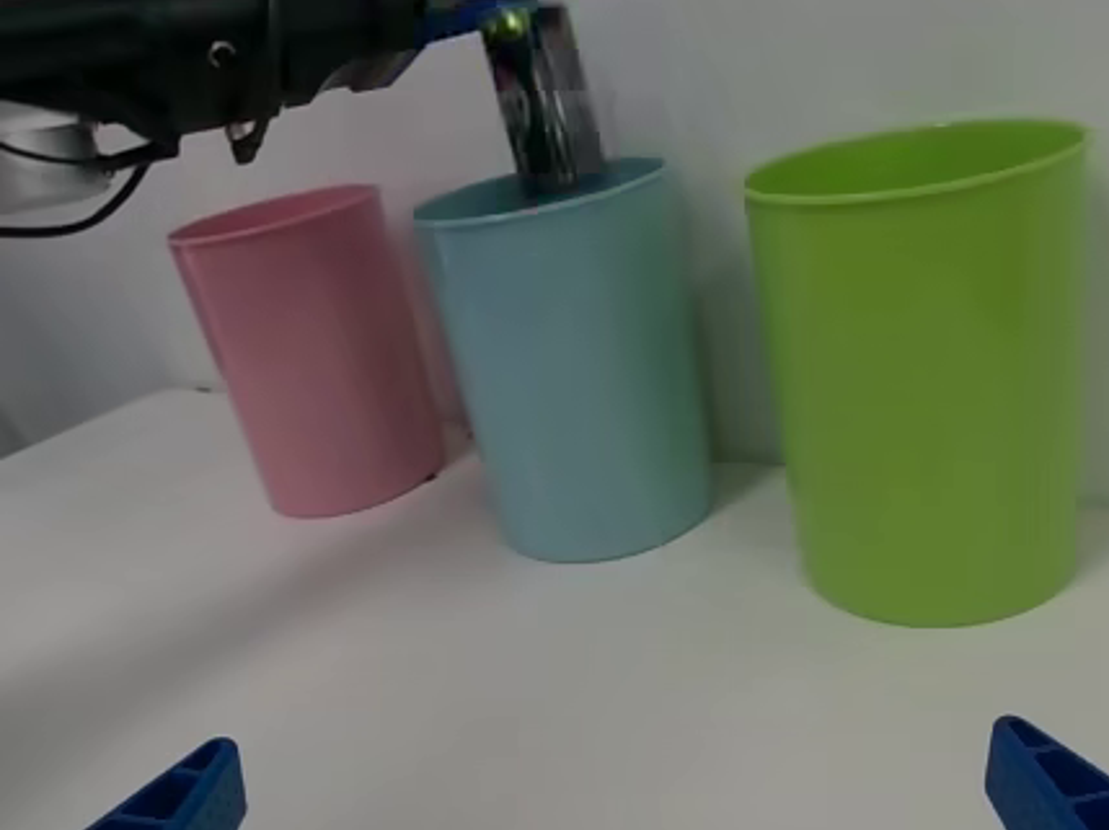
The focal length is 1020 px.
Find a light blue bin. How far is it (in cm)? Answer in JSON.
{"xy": [577, 373], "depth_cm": 54.1}
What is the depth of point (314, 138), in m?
0.79
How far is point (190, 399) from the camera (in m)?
1.08
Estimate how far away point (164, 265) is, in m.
1.04
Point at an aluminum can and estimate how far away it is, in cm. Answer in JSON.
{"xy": [538, 99], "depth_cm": 54.0}
